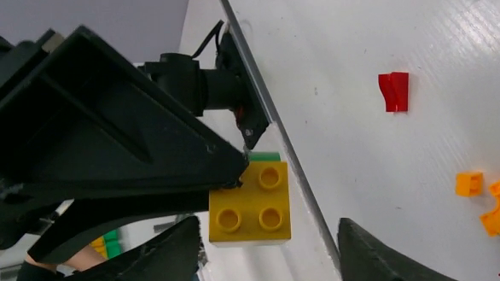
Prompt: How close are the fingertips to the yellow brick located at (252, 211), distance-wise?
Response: The yellow brick located at (252, 211) is 2.4 cm away.

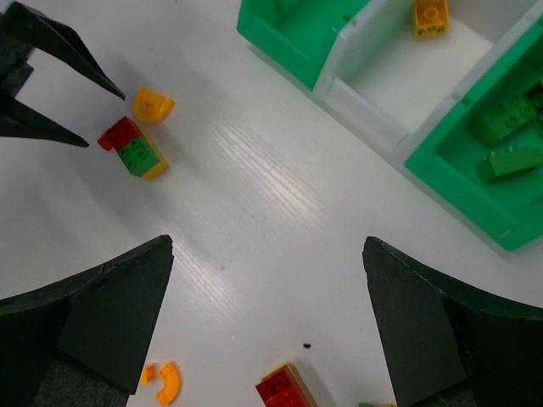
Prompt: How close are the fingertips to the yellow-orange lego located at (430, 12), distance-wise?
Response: The yellow-orange lego located at (430, 12) is 33.9 cm away.

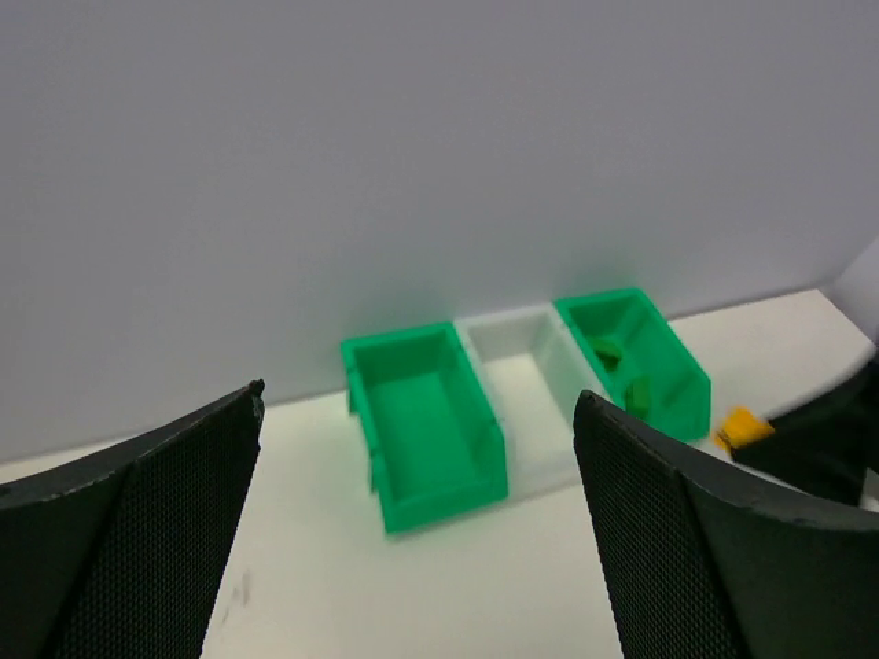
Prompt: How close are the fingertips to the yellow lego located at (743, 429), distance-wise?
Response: The yellow lego located at (743, 429) is 33.7 cm away.

